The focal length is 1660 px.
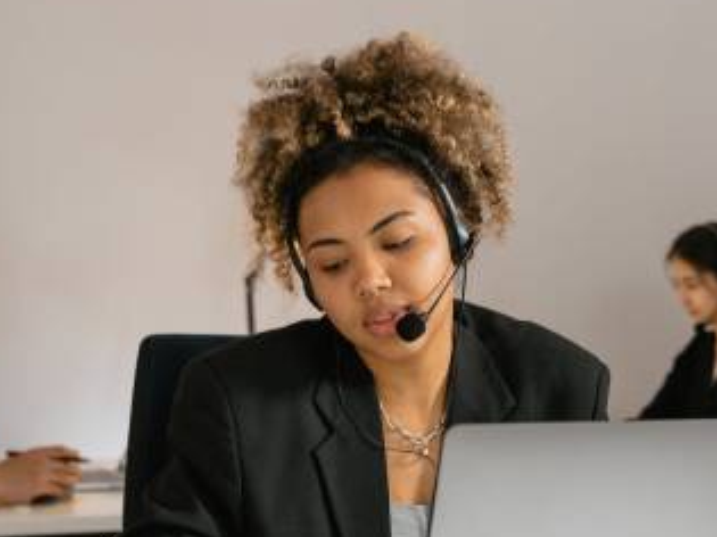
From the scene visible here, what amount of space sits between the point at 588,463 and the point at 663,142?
13.6 feet

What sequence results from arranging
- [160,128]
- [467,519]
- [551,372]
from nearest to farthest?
[467,519], [551,372], [160,128]

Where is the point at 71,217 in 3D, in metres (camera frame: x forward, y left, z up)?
(4.48, 0.76, 0.14)

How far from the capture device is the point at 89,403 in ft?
14.7

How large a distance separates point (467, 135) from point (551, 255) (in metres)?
3.28

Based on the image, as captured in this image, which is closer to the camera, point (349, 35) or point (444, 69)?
point (444, 69)

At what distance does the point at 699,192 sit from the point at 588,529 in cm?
418

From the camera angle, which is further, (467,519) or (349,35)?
(349,35)

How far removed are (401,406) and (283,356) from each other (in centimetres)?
14

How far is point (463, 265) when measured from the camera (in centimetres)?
176

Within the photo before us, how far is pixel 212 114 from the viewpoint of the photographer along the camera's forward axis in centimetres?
464

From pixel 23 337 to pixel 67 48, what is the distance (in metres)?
0.78

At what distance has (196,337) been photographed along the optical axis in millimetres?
2016

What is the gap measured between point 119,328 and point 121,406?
0.21 meters

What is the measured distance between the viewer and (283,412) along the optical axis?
1.65m

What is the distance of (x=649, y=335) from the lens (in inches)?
202

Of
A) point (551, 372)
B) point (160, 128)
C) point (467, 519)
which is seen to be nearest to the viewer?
point (467, 519)

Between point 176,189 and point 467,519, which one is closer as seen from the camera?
point 467,519

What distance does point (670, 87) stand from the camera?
519 centimetres

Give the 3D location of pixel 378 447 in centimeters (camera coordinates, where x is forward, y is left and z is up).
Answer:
(168, -2, -18)

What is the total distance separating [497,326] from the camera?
1835 millimetres

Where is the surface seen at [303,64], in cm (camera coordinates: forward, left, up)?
(181, 6, 22)

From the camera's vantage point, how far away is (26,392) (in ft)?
14.5
